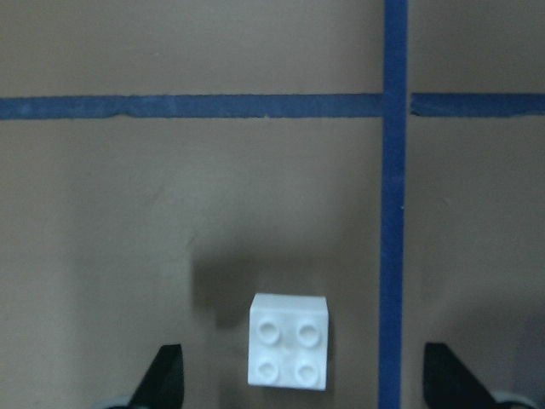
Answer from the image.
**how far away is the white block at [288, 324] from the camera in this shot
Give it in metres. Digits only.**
0.150

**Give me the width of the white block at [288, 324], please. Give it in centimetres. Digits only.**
3.0

